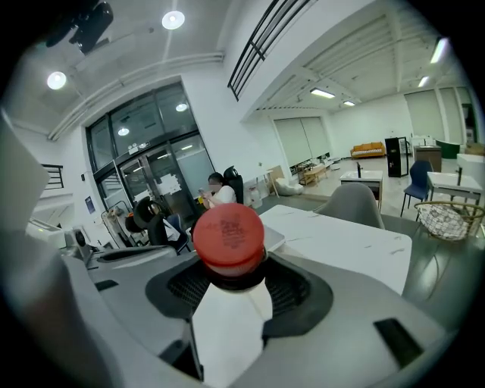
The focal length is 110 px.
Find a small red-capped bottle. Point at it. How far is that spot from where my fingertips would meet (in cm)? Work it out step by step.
Where the fingertips would meet: at (233, 250), depth: about 10.7 cm
Small red-capped bottle: at (229, 237), depth: about 6.7 cm
Forward = object depth - fingertip depth = 6.7 - 10.7 = -4.0 cm
Right of the fingertips: about 0.0 cm
Down from the fingertips: about -2.8 cm
Total distance = sqrt(forward^2 + right^2 + down^2) = sqrt((-4.0)^2 + 0.0^2 + (-2.8)^2) = 4.9 cm
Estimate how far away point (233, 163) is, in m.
2.988
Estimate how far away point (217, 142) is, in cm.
279.4
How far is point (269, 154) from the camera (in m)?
3.303
